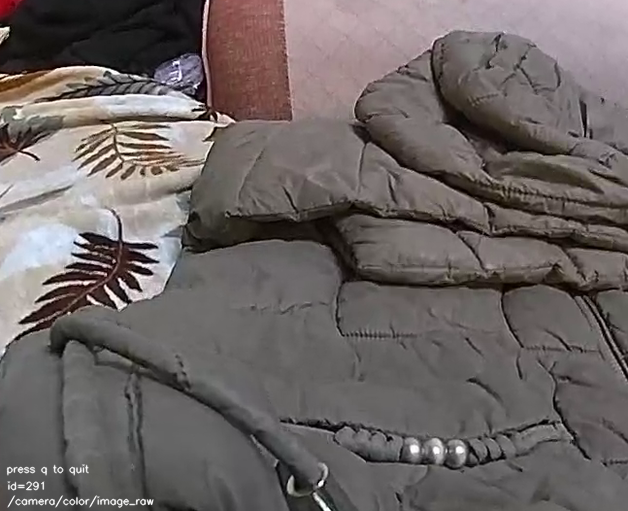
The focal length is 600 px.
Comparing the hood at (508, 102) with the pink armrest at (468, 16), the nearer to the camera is the hood.
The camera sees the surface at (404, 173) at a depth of 15.0 in.
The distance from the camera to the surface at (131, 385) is 4.1 in.
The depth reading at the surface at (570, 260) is 14.1 in.
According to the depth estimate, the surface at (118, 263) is 15.4 in from the camera.
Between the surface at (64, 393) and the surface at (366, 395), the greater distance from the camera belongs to the surface at (366, 395).
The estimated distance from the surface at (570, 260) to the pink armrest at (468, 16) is 18.3 in.
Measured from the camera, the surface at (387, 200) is 14.4 in away.
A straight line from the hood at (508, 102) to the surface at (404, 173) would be 4.2 in long.
